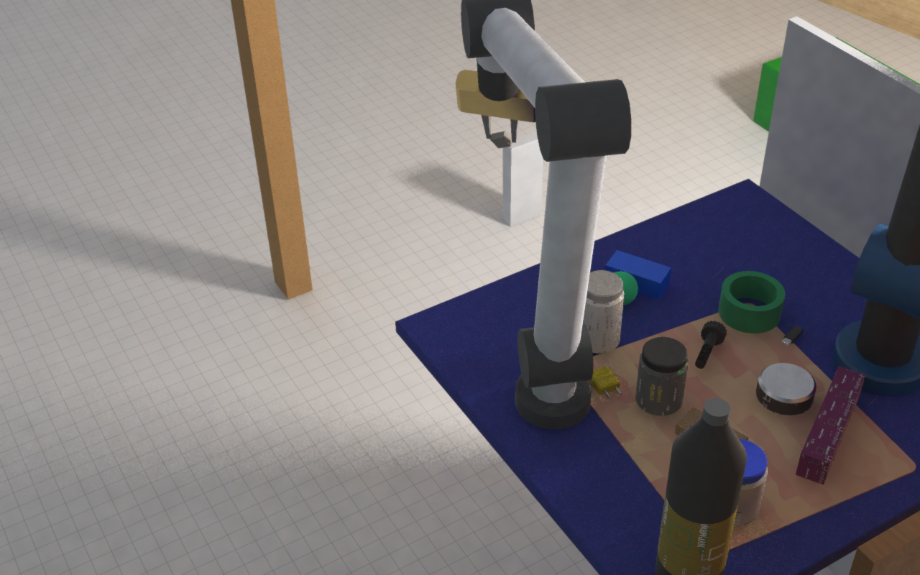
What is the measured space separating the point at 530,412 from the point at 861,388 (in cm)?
50.1

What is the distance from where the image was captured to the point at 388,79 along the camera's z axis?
13.609ft

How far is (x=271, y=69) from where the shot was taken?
2811 millimetres

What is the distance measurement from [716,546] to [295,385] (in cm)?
170.6

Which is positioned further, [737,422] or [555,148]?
[737,422]

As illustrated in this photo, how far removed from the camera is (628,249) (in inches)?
82.13

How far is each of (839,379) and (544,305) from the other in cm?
48.7

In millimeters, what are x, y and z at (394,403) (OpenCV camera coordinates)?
(-161, 288, 2942)

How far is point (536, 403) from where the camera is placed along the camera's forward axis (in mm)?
1751

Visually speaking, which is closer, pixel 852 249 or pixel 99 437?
pixel 852 249

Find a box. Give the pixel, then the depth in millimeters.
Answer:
[830,425], 1690 millimeters

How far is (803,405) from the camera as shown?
5.757ft

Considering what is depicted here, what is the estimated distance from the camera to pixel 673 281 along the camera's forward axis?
2.02 metres

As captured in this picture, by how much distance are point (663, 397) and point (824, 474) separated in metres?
0.25

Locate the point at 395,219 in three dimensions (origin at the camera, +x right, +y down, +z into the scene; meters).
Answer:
(-0.191, -0.202, 3.523)

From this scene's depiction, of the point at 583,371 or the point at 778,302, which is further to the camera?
the point at 778,302

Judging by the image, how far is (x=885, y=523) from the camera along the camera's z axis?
5.310ft

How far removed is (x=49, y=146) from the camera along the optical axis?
152.14 inches
